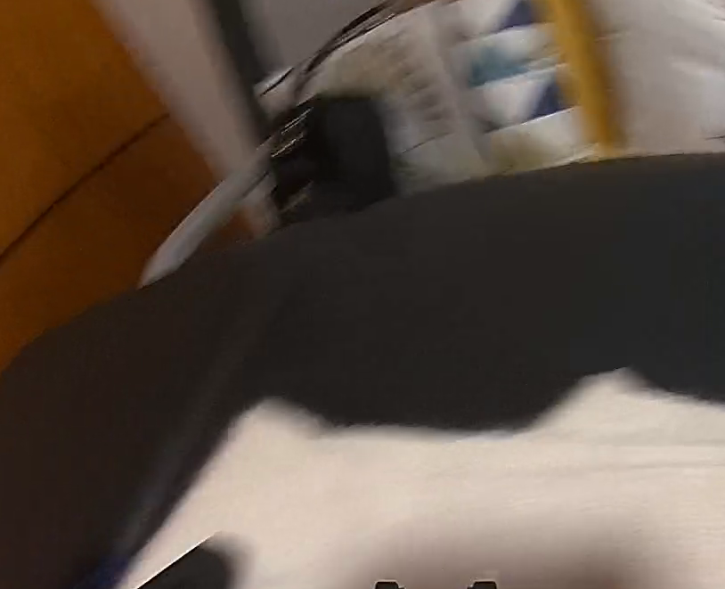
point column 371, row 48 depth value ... 0.801 meters
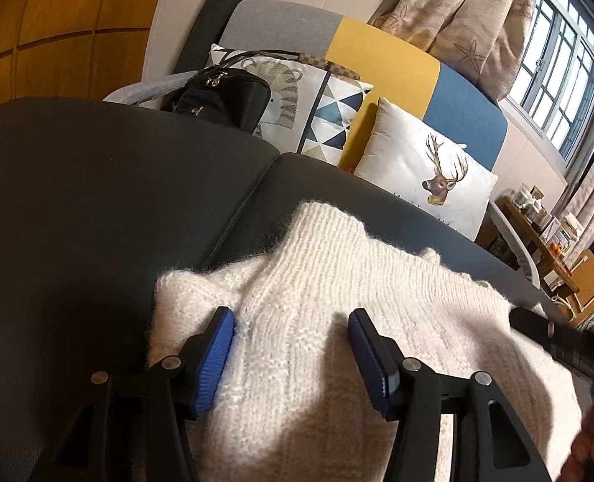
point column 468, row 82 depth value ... 0.659 meters
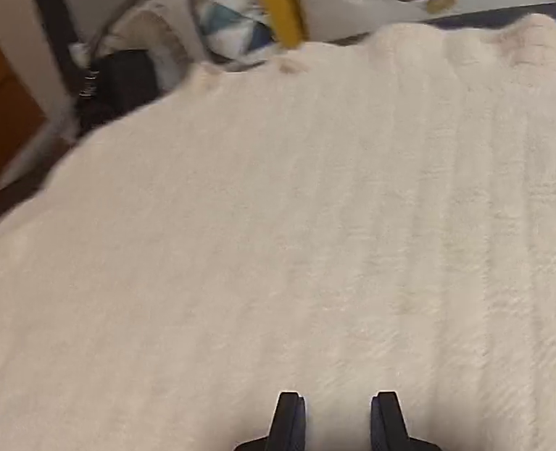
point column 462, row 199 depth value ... 0.182 meters
